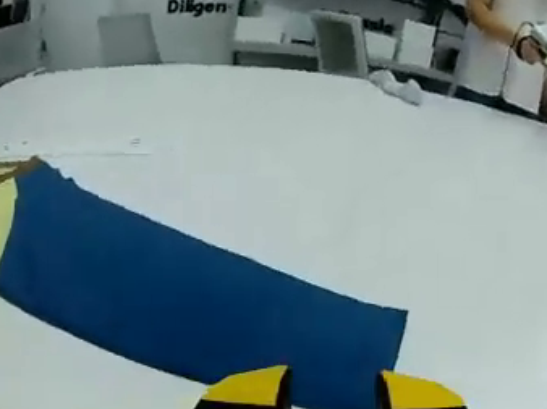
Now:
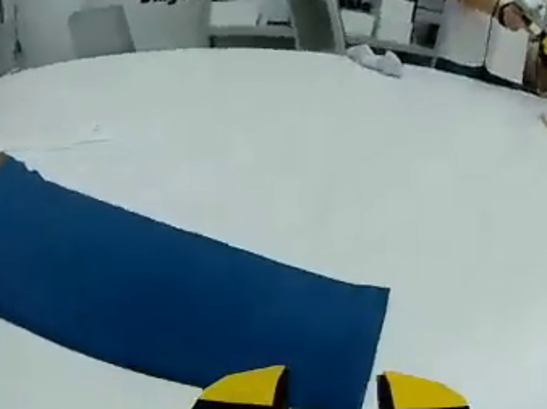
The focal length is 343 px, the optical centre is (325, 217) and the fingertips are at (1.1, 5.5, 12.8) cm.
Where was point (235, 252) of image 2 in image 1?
[259, 268]
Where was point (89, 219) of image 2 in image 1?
[122, 227]
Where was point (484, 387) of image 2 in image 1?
[496, 405]
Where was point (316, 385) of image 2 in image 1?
[331, 395]
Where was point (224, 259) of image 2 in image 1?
[248, 273]
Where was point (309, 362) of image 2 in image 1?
[325, 373]
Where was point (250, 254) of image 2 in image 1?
[274, 271]
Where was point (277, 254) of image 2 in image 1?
[301, 273]
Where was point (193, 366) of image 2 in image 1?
[219, 370]
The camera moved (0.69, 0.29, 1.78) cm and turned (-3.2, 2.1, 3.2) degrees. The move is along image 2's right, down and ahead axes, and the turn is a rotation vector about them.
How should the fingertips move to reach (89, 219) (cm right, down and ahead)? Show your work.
Match in image 1: (122, 227)
Lens distortion: too large to triangulate
Depth ~ 22.1 cm
Right of the camera ~ -18.3 cm
Down from the camera ~ 0.1 cm
From the fingertips = (right, down, depth) - fingertips = (-18.3, 0.1, 22.1) - (1.1, 5.5, 12.8) = (-19.4, -5.4, 9.3) cm
Between the fingers? no
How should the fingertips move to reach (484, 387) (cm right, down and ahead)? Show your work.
Match in image 1: (496, 405)
Lens distortion: too large to triangulate
Depth ~ 15.8 cm
Right of the camera ~ 8.8 cm
Down from the camera ~ 9.4 cm
From the fingertips = (right, down, depth) - fingertips = (8.8, 9.4, 15.8) - (1.1, 5.5, 12.8) = (7.7, 3.9, 3.0) cm
Between the fingers? no
